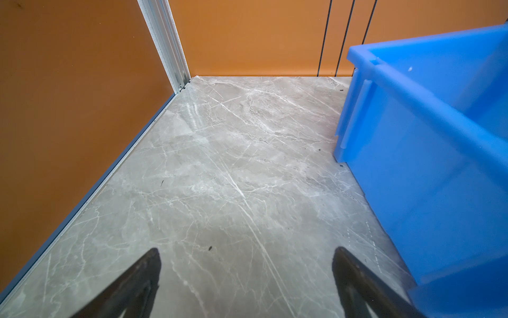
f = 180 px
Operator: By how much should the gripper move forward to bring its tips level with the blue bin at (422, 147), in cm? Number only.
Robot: 4.1
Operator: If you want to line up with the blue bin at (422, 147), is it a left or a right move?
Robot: right
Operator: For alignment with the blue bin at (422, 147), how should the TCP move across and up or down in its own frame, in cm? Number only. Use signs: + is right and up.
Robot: [11.1, 4.2]
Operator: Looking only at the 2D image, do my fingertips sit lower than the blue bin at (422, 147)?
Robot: yes
